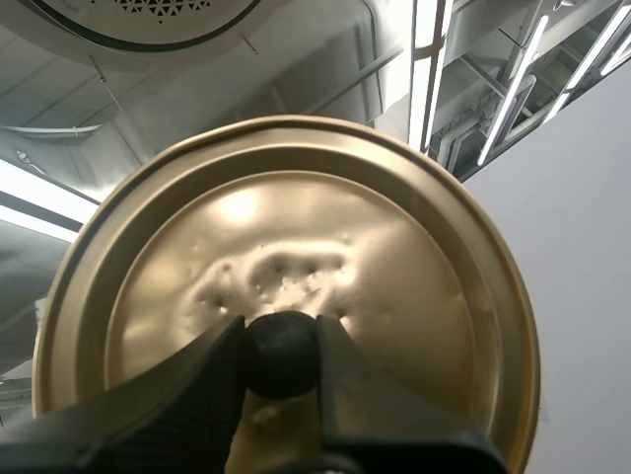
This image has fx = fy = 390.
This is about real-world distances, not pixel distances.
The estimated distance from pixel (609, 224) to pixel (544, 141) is 21cm.
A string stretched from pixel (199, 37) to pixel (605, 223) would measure 67cm.
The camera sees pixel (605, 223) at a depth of 62cm.
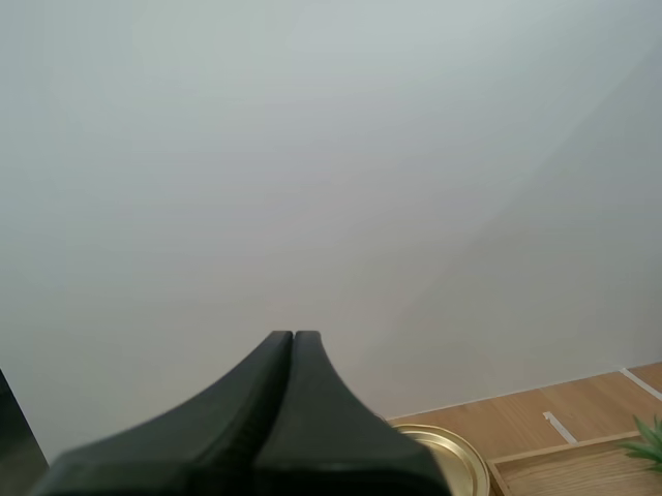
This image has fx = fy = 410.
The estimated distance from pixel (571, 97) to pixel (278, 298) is 50cm.
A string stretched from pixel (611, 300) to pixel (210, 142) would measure 65cm.
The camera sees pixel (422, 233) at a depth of 59cm.
